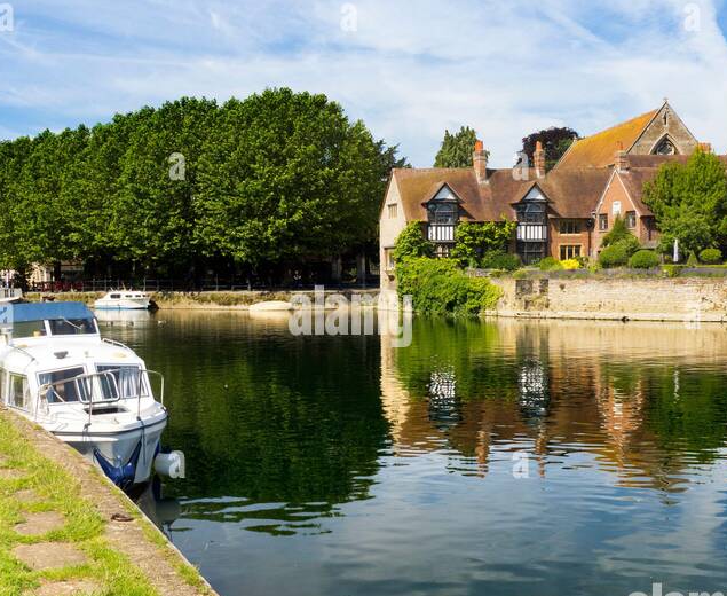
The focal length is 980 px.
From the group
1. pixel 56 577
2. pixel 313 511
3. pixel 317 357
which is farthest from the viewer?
pixel 317 357

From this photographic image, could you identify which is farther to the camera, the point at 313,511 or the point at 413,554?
the point at 313,511

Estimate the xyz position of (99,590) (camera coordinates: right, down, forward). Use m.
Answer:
(-2.81, 3.11, 10.21)

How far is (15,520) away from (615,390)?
27.1m

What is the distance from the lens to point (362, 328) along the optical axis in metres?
76.5

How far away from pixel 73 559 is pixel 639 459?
1557 cm

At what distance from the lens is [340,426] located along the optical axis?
29.2m

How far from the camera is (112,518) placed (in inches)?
541

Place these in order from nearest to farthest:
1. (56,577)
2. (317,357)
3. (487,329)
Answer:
(56,577)
(317,357)
(487,329)

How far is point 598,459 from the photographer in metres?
23.7

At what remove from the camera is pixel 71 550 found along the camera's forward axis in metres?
12.0

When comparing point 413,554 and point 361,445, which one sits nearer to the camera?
point 413,554

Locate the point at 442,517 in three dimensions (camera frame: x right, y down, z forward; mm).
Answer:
(1499, 4169, 18434)

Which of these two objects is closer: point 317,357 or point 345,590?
point 345,590

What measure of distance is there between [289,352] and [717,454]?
111ft

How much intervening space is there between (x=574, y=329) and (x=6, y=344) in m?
46.7

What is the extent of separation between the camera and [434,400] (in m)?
34.6

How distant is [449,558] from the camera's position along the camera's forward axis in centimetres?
1579

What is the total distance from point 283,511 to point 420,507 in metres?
2.73

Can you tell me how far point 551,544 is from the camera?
53.9ft

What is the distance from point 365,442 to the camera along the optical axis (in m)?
26.5

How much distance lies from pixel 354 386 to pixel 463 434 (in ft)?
38.6

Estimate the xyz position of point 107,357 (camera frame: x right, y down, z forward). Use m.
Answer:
(-6.38, 1.48, 24.33)
